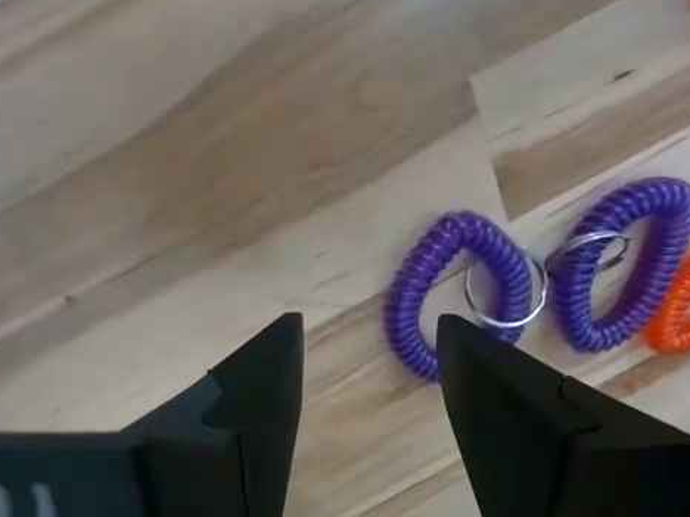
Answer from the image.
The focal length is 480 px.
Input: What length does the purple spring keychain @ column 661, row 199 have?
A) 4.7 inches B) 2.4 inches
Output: B) 2.4 inches
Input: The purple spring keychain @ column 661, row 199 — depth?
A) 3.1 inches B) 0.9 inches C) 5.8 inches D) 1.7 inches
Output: C) 5.8 inches
